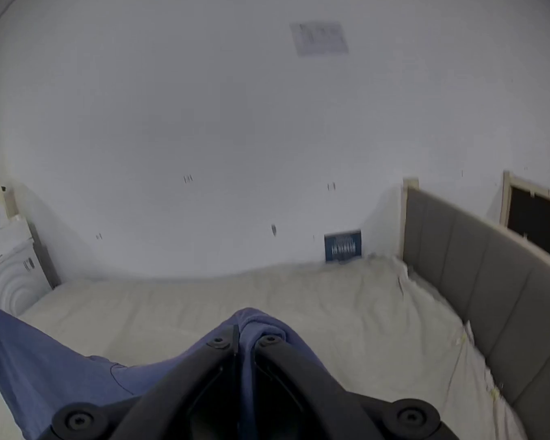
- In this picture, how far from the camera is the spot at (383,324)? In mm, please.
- 589mm
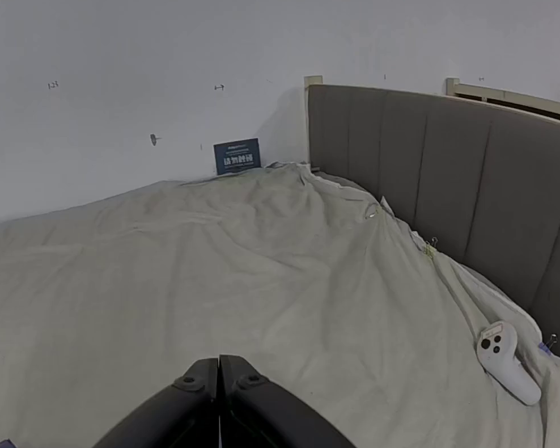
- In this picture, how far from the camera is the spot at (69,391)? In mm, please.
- 349mm
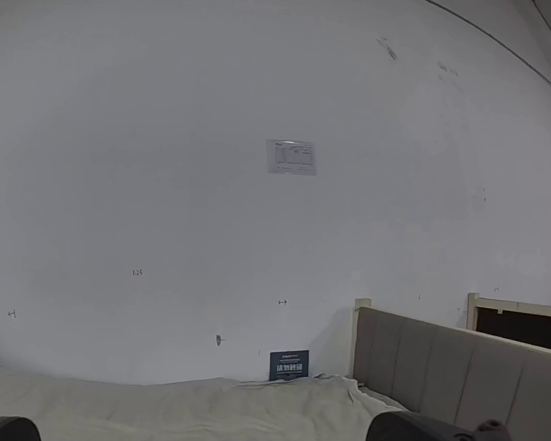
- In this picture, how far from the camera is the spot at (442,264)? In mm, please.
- 1447mm
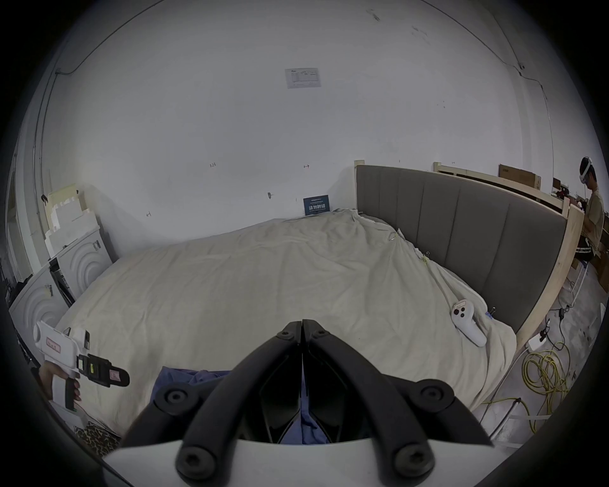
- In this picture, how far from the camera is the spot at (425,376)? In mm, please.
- 234mm
